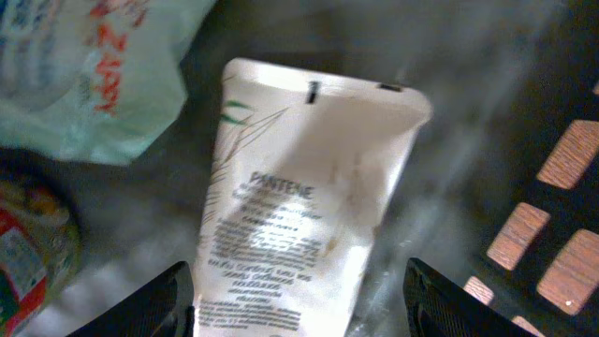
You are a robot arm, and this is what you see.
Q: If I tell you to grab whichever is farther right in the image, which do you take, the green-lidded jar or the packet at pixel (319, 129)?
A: the packet
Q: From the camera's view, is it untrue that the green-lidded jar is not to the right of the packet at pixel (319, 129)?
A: no
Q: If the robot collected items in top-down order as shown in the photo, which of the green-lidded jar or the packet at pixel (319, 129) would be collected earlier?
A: the packet
